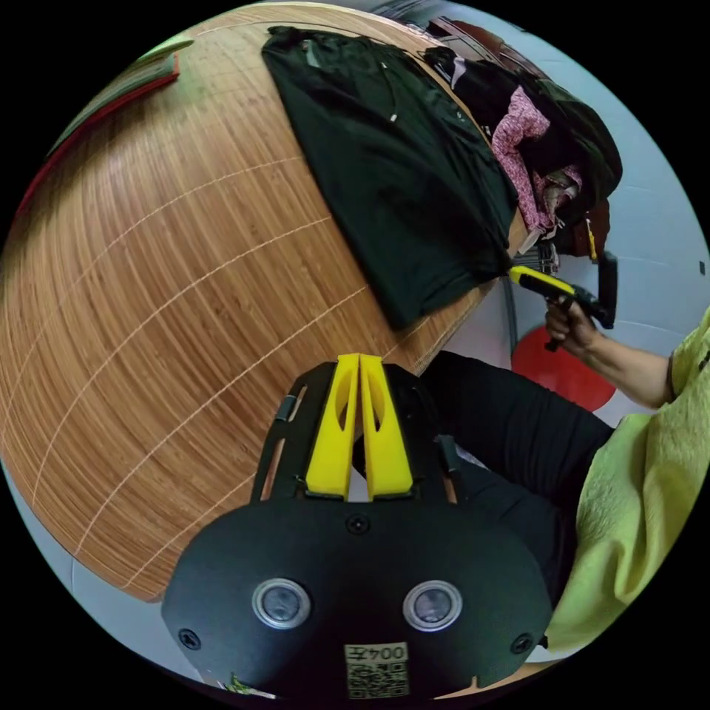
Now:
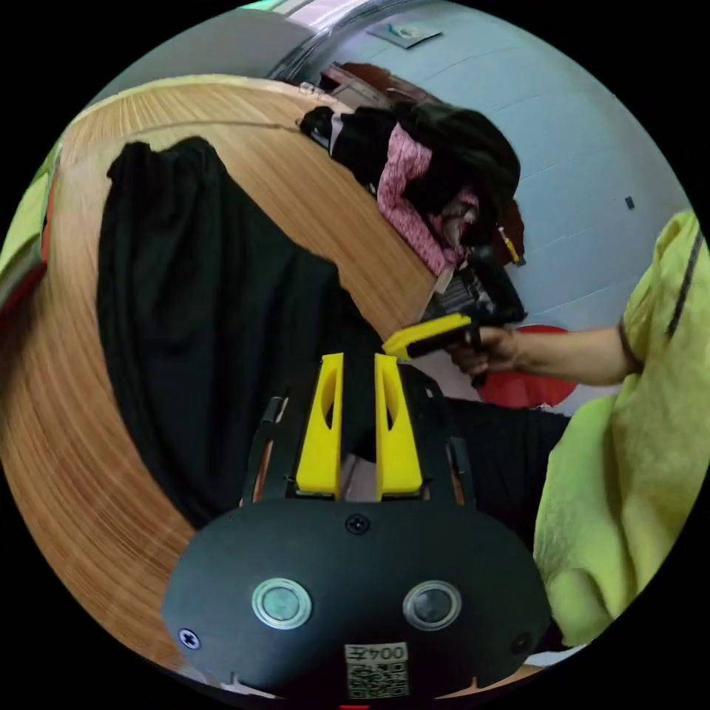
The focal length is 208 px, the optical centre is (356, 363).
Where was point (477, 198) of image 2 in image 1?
[581, 179]
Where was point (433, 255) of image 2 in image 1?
[531, 211]
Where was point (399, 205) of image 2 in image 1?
[511, 154]
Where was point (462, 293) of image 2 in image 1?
[536, 262]
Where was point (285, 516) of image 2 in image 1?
on the gripper
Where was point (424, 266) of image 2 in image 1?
[522, 217]
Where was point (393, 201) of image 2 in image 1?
[506, 148]
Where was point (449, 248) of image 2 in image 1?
[544, 212]
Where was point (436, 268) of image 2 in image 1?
[531, 223]
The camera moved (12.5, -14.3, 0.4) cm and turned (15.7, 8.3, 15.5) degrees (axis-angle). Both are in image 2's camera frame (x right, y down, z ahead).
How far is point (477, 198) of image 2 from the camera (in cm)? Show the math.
Match in image 1: (581, 179)
Lens distortion: too large to triangulate
Estimated depth ≈ 61.6 cm
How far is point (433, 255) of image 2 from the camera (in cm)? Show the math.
Match in image 1: (531, 211)
Lens distortion: too large to triangulate
Estimated depth ≈ 75.6 cm
